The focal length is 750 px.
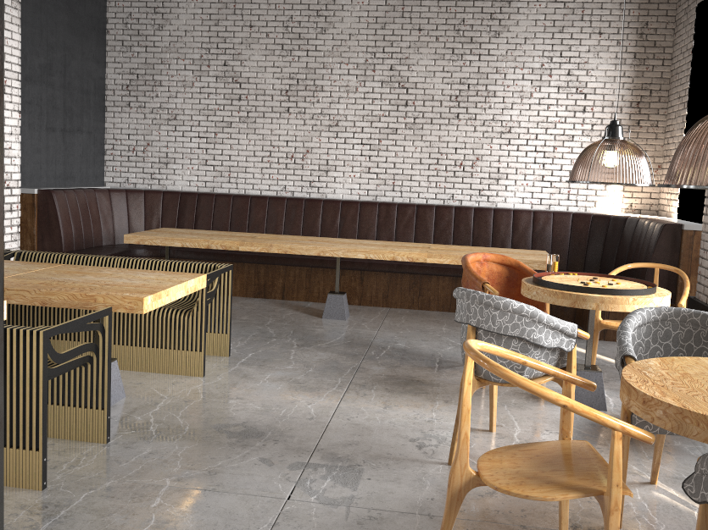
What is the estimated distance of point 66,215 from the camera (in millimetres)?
7868

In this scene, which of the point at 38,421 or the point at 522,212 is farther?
the point at 522,212

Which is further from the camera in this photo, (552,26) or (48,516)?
(552,26)

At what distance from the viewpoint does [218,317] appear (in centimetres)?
581

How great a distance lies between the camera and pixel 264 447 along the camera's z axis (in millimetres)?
3998

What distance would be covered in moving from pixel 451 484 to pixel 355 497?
0.89 meters

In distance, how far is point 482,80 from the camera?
884cm

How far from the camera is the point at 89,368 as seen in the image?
12.8 ft

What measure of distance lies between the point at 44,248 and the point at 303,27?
3974 millimetres

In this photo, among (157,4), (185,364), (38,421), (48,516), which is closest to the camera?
(48,516)

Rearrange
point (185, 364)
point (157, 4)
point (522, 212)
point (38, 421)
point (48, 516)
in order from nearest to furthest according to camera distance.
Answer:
point (48, 516)
point (38, 421)
point (185, 364)
point (522, 212)
point (157, 4)

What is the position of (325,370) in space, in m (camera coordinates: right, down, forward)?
(-0.21, 0.78, 5.59)

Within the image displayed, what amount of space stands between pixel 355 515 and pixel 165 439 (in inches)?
50.3

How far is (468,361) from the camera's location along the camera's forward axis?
2625mm

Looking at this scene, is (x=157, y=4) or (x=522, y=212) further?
(x=157, y=4)

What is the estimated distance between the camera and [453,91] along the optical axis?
8.89 meters

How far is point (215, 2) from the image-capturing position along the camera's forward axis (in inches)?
361

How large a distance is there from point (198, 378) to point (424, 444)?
180 centimetres

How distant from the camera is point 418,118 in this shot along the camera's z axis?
8986mm

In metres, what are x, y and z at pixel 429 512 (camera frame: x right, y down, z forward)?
(0.33, 1.09, 3.33)

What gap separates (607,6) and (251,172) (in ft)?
15.1

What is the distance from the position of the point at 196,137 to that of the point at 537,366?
732cm

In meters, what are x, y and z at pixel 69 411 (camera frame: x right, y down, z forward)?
(-1.49, 0.77, 3.95)
